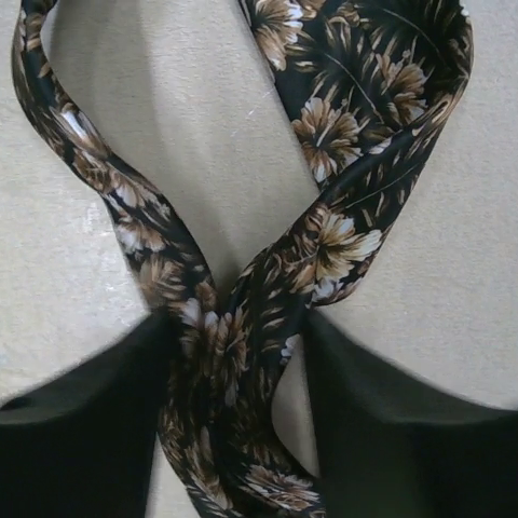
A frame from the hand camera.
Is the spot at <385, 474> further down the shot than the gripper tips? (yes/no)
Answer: Yes.
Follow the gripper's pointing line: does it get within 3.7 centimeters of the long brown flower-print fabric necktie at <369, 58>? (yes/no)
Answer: no
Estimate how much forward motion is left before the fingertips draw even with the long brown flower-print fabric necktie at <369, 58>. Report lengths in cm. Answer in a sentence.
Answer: The forward offset of the long brown flower-print fabric necktie at <369, 58> from the gripper's fingertips along the tool axis is 3.8 centimeters.
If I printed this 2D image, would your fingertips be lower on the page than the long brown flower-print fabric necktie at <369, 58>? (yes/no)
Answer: Yes.
